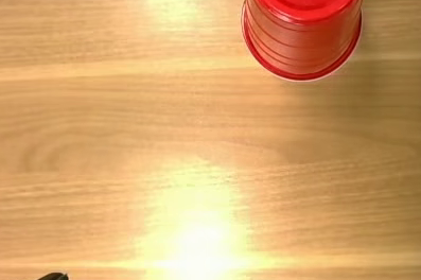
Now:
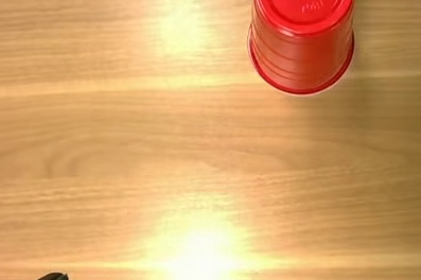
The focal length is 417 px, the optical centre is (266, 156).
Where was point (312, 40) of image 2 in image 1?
[315, 27]
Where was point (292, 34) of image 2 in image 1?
[292, 20]
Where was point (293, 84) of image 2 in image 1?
[292, 69]
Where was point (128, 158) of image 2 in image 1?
[112, 151]
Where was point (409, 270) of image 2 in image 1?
[416, 270]
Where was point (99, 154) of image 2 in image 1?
[80, 146]
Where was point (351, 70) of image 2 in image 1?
[357, 52]
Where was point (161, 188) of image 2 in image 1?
[149, 183]
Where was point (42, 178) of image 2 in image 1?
[20, 173]
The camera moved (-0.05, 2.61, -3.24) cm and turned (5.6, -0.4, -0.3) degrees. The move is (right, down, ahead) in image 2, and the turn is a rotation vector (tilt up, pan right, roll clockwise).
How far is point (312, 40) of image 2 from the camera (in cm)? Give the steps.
Match in image 1: (315, 27)
Lens distortion: small
Corrected for the turn = (315, 27) rotated by (-5.6, 0.4, 0.3) degrees = (317, 71)
Disparity in y = 71 − 40 = 31 px
Pixels from centre = 71 − 156 = -85 px
Depth = (focal length × move down − pixels from centre × move ahead) / disparity = (417 × 2.61 − (-85) × (-3.24)) / 31 = (1088.37 − 275.4) / 31 = 812.97 / 31 = 26.2 cm
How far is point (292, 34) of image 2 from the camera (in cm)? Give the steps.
Match in image 1: (292, 20)
Lens distortion: small
Corrected for the turn = (292, 20) rotated by (-5.6, 0.4, 0.3) degrees = (295, 64)
Disparity in y = 64 − 34 = 30 px
Pixels from centre = 64 − 156 = -92 px
Depth = (focal length × move down − pixels from centre × move ahead) / disparity = (417 × 2.61 − (-92) × (-3.24)) / 30 = (1088.37 − 298.08) / 30 = 790.29 / 30 = 26.3 cm
